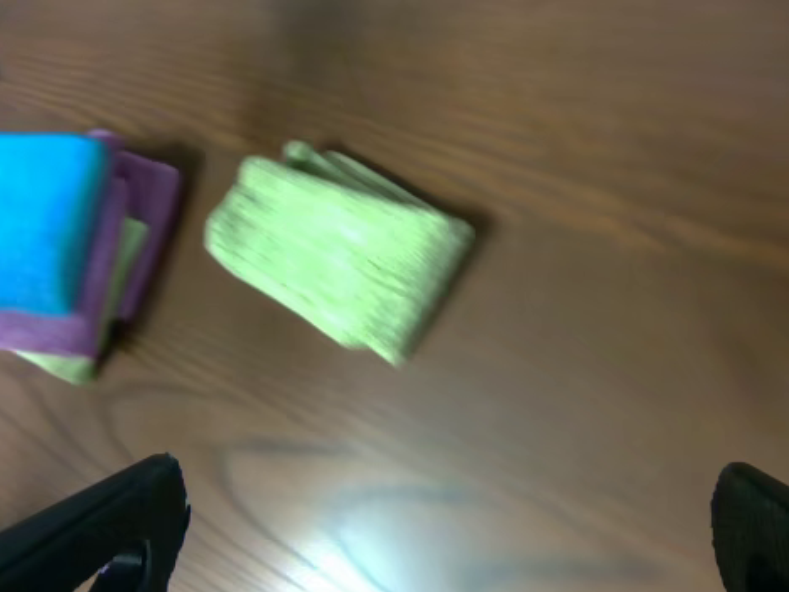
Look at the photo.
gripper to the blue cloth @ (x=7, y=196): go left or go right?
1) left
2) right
1
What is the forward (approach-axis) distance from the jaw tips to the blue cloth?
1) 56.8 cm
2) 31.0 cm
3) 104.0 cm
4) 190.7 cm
2
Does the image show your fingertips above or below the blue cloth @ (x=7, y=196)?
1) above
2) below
2
